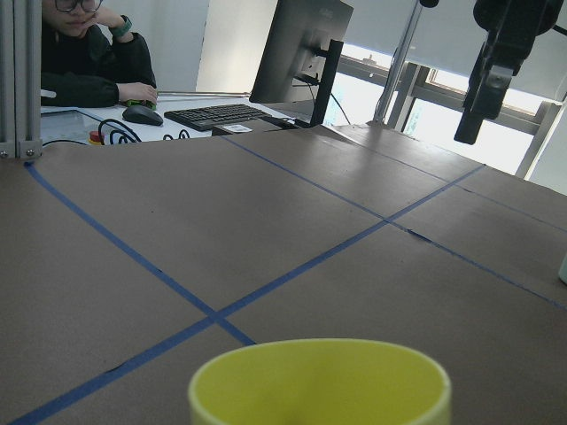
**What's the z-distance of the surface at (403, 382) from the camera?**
0.137 m.

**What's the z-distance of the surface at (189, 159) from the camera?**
0.703 m.

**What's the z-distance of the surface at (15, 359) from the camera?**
0.286 m.

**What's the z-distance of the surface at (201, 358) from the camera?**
0.327 m.

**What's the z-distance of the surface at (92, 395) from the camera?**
0.276 m.

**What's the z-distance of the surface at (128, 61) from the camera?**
1.312 m.

